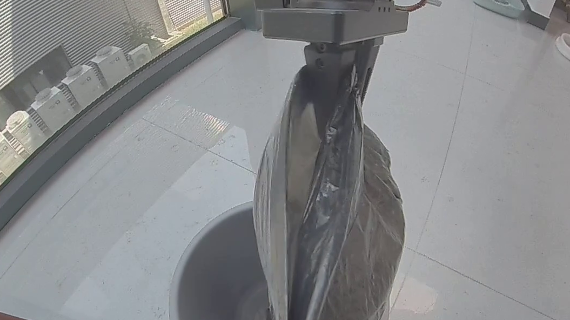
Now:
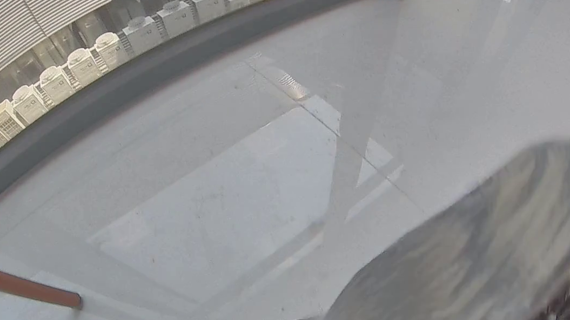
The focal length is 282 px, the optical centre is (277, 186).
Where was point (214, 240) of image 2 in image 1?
[146, 255]
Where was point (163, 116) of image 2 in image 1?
[87, 176]
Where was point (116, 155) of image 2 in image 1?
[57, 216]
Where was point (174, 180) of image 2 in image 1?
[106, 222]
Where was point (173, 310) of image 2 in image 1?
[128, 314]
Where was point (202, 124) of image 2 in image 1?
[118, 174]
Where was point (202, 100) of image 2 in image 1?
[115, 155]
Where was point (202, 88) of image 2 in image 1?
[113, 146]
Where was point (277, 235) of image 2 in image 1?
[190, 238]
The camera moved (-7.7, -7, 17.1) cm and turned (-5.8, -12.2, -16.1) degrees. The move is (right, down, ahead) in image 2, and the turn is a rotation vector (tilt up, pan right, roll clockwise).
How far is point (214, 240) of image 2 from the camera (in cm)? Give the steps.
Same point in image 1: (146, 255)
Lens distortion: too large to triangulate
Depth by eye ≈ 47.0 cm
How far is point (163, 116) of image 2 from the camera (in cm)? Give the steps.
Same point in image 1: (87, 176)
Lens distortion: too large to triangulate
Depth by eye ≈ 65.4 cm
